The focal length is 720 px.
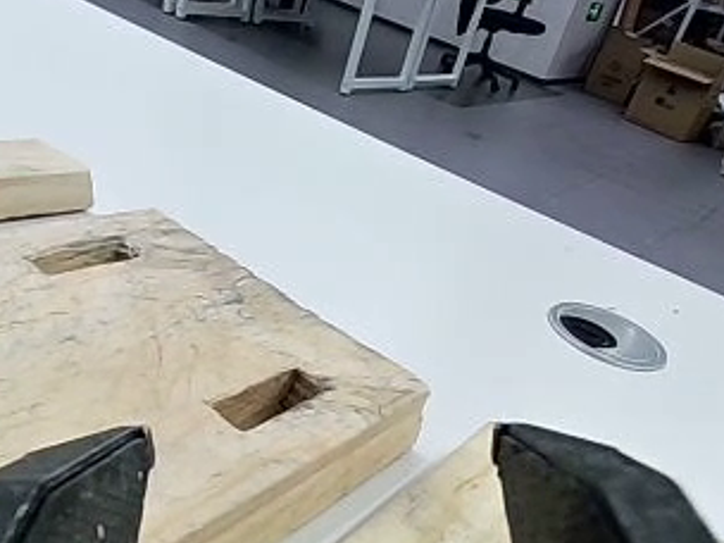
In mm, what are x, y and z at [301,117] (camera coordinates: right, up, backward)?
(-43, 105, -534)

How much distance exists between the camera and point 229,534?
159mm

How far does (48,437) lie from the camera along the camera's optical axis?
0.159 metres

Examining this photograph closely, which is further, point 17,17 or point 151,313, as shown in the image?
point 17,17

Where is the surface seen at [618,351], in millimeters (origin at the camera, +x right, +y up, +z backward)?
(120, -38, -343)

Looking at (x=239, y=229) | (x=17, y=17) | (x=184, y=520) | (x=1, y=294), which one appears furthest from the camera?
(x=17, y=17)

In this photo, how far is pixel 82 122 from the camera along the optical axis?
0.418 metres

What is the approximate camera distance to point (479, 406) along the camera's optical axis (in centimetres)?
27.1

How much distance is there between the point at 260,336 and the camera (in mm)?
223

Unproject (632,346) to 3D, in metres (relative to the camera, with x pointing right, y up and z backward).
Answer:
(0.129, -0.037, -0.350)

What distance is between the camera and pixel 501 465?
100 millimetres

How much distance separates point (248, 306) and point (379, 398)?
2.25 inches

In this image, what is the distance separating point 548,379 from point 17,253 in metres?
0.207

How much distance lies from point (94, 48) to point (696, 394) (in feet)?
1.515

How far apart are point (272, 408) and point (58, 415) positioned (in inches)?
2.49

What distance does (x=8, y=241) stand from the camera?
234 millimetres

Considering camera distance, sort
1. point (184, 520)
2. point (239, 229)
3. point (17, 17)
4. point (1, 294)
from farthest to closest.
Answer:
point (17, 17) > point (239, 229) > point (1, 294) > point (184, 520)

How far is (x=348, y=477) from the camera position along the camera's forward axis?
0.199 m

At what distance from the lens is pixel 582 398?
11.70 inches

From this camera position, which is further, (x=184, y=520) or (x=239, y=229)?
(x=239, y=229)

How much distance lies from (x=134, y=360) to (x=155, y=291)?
40 mm

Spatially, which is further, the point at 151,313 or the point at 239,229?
the point at 239,229

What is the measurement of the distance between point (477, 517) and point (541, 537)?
0.345 ft
